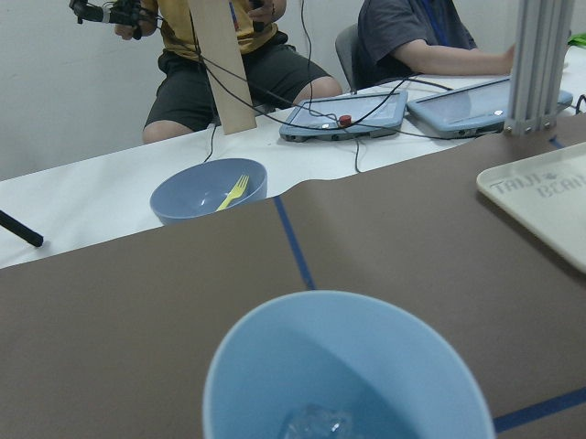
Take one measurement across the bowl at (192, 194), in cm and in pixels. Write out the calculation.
Actual size ≈ 19.4 cm
Edge pixels: (150, 203), (265, 172)
Size in the image = sqrt((265 - 150)^2 + (203 - 172)^2) = 119 px
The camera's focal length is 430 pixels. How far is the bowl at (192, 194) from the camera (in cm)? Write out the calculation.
Distance = focal length * actual size / size in the image = 430 * 19.4 / 119 = 70.1 cm
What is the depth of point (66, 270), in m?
0.555
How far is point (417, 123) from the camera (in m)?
0.995
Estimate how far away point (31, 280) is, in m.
0.551
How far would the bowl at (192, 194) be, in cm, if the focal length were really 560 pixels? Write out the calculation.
Distance = focal length * actual size / size in the image = 560 * 19.4 / 119 = 91.3 cm
